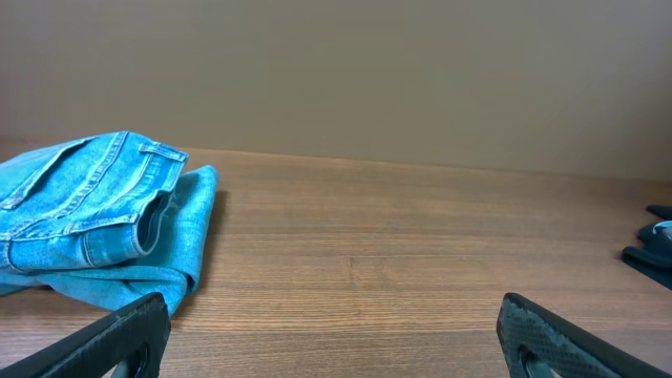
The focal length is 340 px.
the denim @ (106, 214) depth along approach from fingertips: 17.0 cm
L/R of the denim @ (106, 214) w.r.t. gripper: left
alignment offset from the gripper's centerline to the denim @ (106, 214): left by 19.0 cm, then down by 6.9 cm
